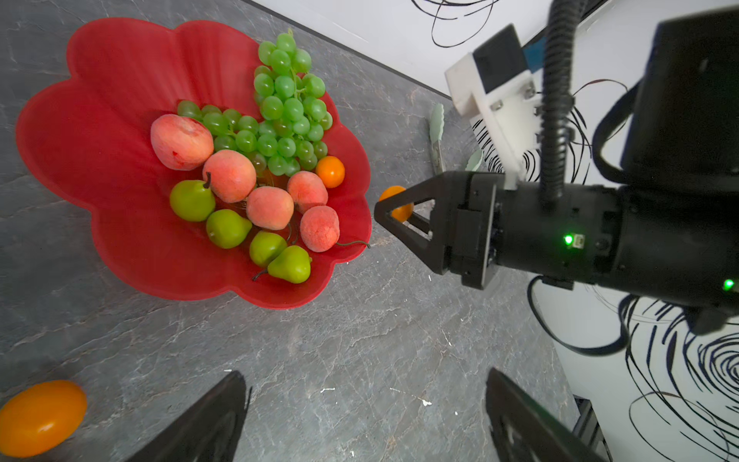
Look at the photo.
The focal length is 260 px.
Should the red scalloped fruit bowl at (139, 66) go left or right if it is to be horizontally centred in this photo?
right
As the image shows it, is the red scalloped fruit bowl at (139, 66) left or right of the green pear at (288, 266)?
left
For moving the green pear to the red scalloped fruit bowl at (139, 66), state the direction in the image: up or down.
up
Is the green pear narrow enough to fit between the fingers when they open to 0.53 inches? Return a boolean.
False
